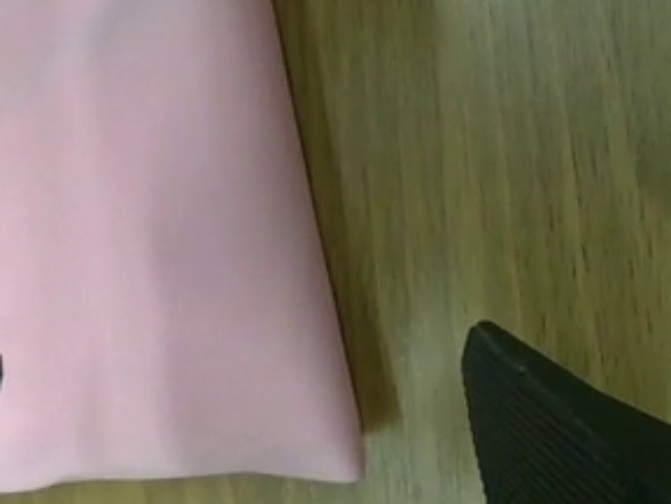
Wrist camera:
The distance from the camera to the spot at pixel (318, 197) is 195 mm.
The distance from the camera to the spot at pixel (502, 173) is 182 mm.
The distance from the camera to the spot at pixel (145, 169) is 200 mm.
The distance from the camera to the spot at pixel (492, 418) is 135 mm.
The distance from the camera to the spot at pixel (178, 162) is 198 mm.
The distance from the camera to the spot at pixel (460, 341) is 188 mm.
